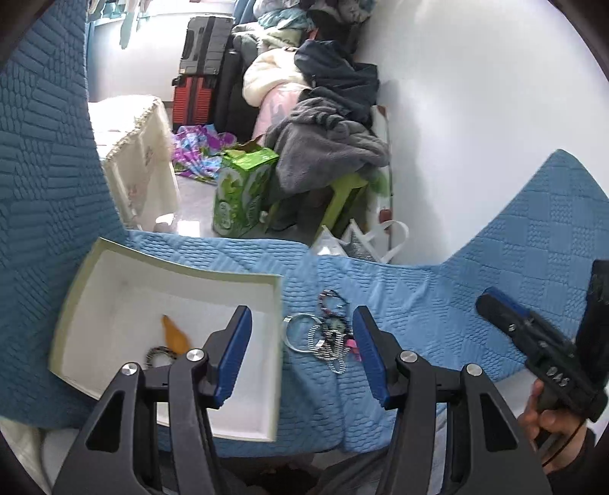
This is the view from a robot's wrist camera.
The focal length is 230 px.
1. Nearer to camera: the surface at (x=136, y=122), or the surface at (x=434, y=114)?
surface at (x=136, y=122)
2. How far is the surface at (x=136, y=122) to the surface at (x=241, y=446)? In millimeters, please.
646
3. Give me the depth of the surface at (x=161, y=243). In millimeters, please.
358
